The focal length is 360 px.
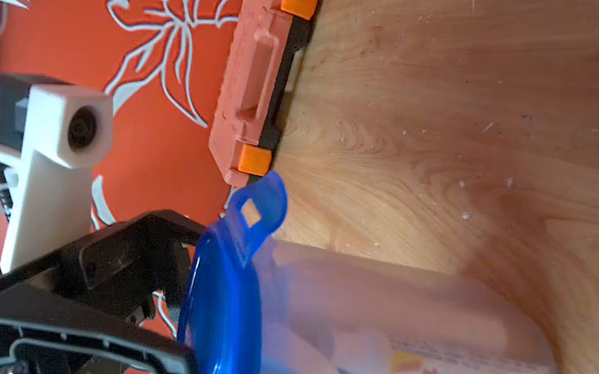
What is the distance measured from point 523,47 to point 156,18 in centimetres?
51.4

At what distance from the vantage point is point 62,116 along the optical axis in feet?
0.457

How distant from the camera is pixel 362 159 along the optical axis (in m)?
0.318

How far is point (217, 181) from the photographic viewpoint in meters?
0.652

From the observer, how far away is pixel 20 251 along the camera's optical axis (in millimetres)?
145

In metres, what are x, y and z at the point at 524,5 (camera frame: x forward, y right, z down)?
(0.217, 0.115, -0.089)

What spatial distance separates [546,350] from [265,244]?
0.129 metres

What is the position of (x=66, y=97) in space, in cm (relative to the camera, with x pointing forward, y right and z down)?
(14.0, -9.9, -3.5)

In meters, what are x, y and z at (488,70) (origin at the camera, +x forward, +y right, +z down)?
(0.228, 0.104, -0.061)

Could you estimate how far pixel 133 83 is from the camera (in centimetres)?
55.8

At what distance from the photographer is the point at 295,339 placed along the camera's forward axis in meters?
0.117

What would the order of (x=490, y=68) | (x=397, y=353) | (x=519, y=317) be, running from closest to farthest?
(x=397, y=353)
(x=519, y=317)
(x=490, y=68)

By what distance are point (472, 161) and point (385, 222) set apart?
73 millimetres

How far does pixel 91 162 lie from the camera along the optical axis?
15.9cm

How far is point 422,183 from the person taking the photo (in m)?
0.254

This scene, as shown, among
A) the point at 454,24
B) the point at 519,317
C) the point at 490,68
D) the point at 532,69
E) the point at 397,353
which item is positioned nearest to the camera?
the point at 397,353

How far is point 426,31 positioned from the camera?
0.919 ft

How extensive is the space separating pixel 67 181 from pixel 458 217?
213mm

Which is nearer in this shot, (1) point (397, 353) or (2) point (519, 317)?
(1) point (397, 353)

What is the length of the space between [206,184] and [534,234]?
53.6cm

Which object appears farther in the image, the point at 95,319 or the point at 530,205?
the point at 530,205

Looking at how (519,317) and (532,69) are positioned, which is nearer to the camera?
(519,317)

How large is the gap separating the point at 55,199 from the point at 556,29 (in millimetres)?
254
